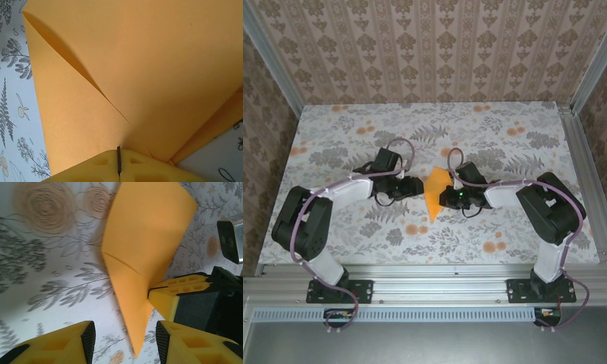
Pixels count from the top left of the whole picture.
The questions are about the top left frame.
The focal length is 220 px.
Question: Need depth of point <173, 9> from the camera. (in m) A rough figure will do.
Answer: About 0.07 m.

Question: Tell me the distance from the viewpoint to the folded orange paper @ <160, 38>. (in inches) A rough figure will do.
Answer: About 3 in.

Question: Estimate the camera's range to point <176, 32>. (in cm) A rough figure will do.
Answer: About 7 cm.

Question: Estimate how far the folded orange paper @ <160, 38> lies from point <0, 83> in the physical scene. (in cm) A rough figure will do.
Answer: About 15 cm.

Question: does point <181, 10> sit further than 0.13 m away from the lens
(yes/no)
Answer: No.

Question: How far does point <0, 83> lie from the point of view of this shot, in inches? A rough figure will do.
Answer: About 7 in.

